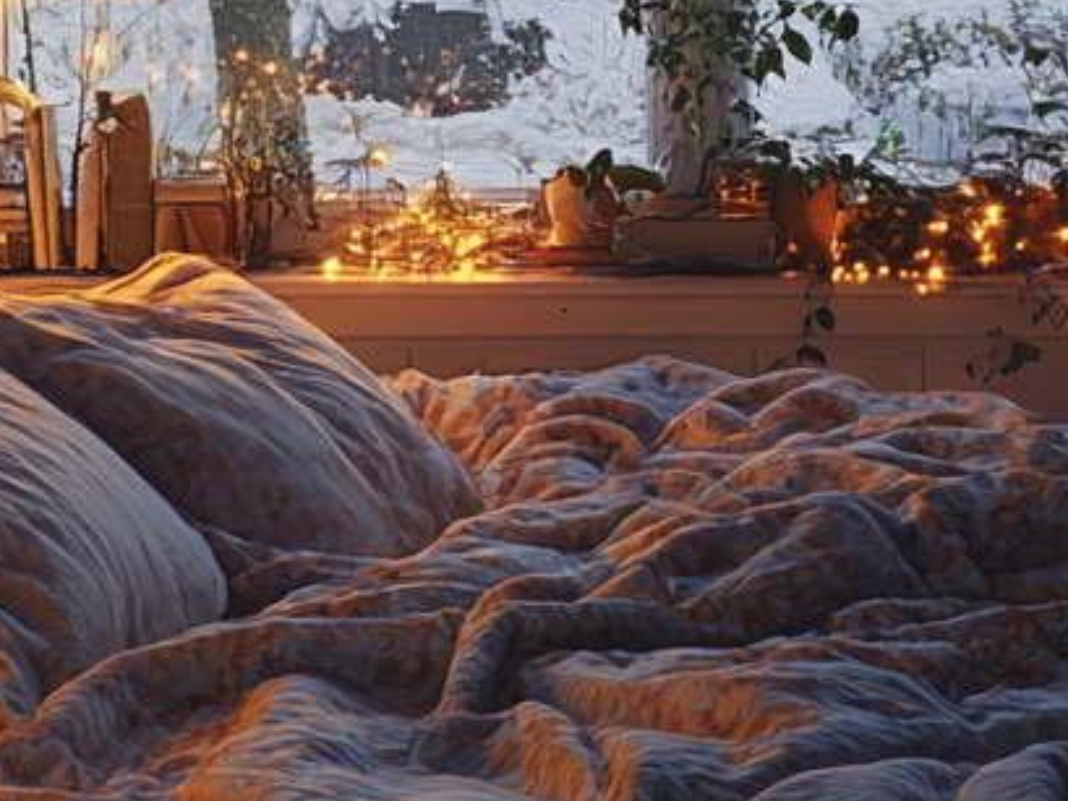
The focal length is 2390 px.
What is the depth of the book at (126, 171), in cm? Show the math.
Edge pixels: (124, 93), (130, 271)
True size ≈ 26.1 cm
Size in the image = √((130 − 124)² + (271 − 93)²) = 178 px
Depth = focal length × true size ÷ size in the image = 2390 × 26.1 ÷ 178 = 350.4 cm
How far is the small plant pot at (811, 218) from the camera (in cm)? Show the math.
Edge pixels: (828, 178), (828, 271)
True size ≈ 13.9 cm
Size in the image = 271 − 178 = 93 px
Depth = focal length × true size ÷ size in the image = 2390 × 13.9 ÷ 93 = 357.2 cm
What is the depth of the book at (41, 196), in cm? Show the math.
Edge pixels: (41, 102), (47, 270)
True size ≈ 24.7 cm
Size in the image = √((47 − 41)² + (270 − 102)²) = 168 px
Depth = focal length × true size ÷ size in the image = 2390 × 24.7 ÷ 168 = 351.4 cm
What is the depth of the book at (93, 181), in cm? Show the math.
Edge pixels: (102, 92), (82, 271)
True size ≈ 26.4 cm
Size in the image = √((102 − 82)² + (271 − 92)²) = 180 px
Depth = focal length × true size ÷ size in the image = 2390 × 26.4 ÷ 180 = 350.5 cm
